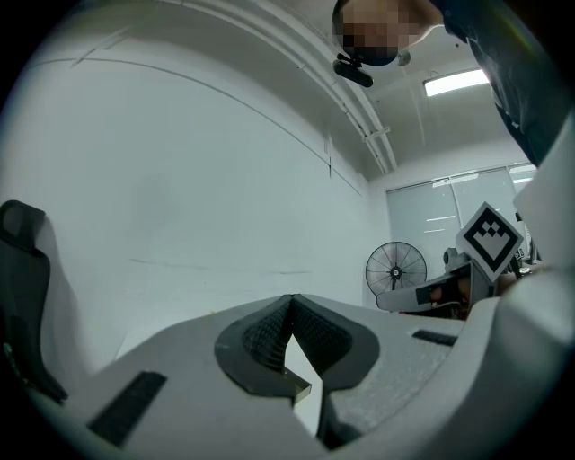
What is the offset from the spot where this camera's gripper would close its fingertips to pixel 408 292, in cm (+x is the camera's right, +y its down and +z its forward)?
(13.6, 2.4, 1.4)

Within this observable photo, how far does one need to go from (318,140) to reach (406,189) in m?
1.803

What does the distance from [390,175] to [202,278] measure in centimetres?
308.2

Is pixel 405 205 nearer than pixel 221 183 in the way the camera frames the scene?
No

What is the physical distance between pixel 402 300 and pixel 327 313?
131mm

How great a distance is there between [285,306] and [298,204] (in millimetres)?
961

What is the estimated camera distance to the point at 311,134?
4.348ft

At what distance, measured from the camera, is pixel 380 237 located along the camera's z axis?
2064 millimetres

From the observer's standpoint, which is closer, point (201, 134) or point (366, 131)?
point (201, 134)

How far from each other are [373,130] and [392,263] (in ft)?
6.075

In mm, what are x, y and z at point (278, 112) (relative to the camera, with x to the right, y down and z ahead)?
(-99, -1080, 1031)

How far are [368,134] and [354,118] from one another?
1.176 ft

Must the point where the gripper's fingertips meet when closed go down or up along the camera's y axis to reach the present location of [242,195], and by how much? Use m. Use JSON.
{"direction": "up", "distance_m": 0.242}

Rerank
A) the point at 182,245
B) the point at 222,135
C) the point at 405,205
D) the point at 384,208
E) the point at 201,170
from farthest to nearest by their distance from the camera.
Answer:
the point at 384,208 → the point at 405,205 → the point at 222,135 → the point at 201,170 → the point at 182,245

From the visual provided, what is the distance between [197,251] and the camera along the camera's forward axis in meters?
0.545

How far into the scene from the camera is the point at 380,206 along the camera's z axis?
2.185m

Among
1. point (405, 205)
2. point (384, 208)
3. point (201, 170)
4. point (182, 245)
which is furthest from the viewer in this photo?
point (384, 208)

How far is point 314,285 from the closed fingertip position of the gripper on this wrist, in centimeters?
101.3

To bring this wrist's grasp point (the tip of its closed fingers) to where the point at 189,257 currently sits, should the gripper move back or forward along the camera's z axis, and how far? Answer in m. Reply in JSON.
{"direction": "forward", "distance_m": 0.408}

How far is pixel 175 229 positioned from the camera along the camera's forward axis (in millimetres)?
494

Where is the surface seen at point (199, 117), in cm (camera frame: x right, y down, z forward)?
(-53.8, -66.4, 57.8)

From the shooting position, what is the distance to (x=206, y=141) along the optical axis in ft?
2.001

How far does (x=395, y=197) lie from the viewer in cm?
201.8

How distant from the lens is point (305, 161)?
3.790 ft

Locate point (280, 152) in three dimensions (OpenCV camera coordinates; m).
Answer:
(-0.069, -0.597, 0.973)

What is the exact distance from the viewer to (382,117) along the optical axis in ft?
6.417

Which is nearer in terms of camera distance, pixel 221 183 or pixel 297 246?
pixel 221 183
